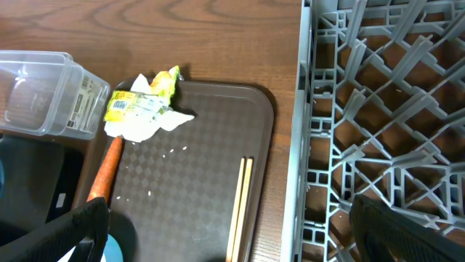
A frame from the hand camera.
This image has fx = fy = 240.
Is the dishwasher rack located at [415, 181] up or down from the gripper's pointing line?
The gripper should go down.
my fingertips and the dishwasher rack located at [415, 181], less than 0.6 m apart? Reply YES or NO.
YES
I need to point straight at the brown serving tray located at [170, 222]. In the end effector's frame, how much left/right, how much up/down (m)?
Go 0.089 m left and 0.196 m down.
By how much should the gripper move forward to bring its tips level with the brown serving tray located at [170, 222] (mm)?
Roughly 185 mm ahead of the tips.
